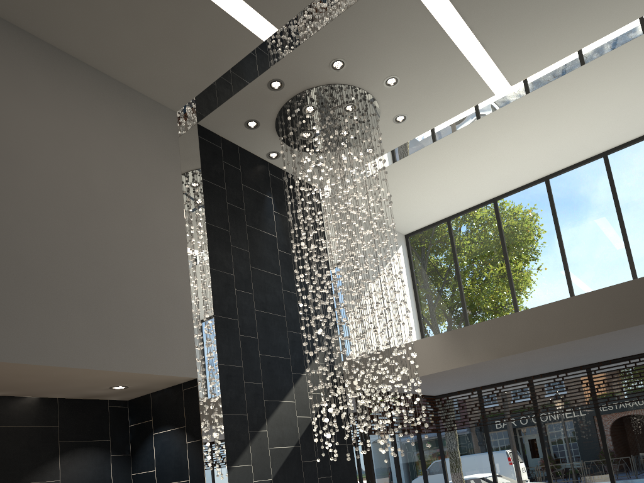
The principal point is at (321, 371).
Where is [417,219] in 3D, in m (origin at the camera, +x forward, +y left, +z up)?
(9.72, -1.71, 2.74)

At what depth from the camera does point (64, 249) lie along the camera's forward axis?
15.7 ft

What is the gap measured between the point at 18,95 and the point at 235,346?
3069mm

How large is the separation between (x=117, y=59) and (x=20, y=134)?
1392 mm

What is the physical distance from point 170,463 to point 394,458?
3705 millimetres

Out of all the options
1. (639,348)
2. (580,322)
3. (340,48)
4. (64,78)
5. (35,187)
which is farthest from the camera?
(639,348)

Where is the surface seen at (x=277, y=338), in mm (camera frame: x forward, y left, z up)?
(6780, 562, 414)

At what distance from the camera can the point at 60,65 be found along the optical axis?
5.17m

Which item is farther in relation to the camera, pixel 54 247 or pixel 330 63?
pixel 330 63

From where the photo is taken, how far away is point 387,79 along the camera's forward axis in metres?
6.14

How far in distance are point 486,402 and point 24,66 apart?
25.0 feet

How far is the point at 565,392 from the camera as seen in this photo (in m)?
8.35

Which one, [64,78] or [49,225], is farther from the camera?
[64,78]

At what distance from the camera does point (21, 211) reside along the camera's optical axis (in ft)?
15.0

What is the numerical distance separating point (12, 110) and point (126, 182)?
1114 mm

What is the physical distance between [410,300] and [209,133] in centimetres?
476

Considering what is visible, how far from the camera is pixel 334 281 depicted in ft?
21.6

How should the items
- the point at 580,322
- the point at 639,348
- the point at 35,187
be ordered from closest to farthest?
the point at 35,187 → the point at 580,322 → the point at 639,348

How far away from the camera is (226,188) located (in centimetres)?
663

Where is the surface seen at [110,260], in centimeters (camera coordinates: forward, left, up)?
(514, 201, 106)

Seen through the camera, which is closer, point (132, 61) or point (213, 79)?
point (132, 61)

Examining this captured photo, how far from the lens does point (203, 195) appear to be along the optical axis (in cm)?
631

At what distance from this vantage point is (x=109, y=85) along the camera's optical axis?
5.57 meters
